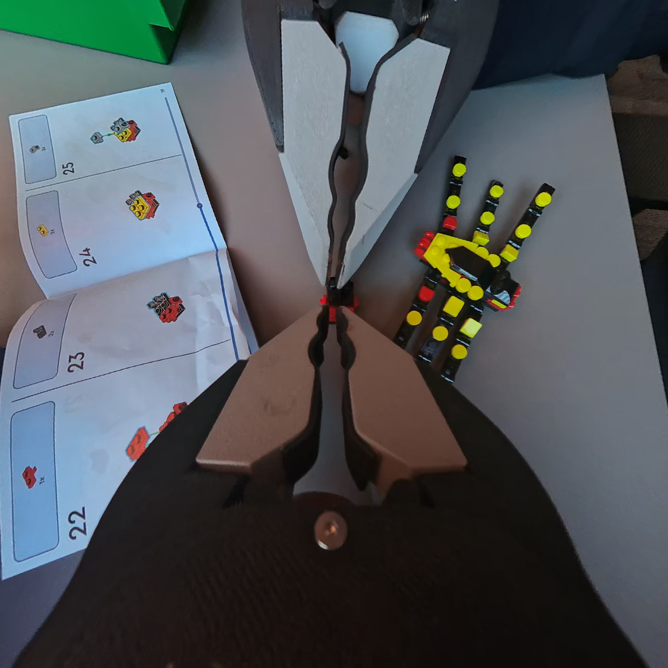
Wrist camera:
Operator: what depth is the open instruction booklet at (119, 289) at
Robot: around 15.2 cm
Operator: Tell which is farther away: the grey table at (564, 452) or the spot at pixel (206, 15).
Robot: the spot at pixel (206, 15)
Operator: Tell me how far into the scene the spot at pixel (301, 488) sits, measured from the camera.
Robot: around 15.0 cm
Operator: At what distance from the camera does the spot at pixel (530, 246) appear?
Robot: around 19.0 cm
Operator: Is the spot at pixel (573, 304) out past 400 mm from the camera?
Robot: nope
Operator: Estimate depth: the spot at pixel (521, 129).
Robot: around 20.9 cm
